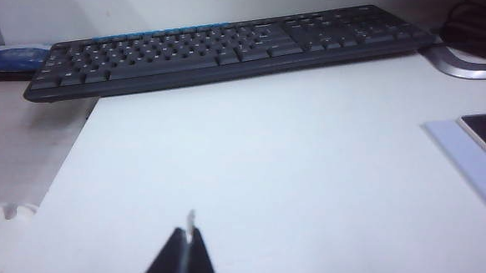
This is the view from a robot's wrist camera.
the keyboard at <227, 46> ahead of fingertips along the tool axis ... 13.4 inches.
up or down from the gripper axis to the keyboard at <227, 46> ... Down.
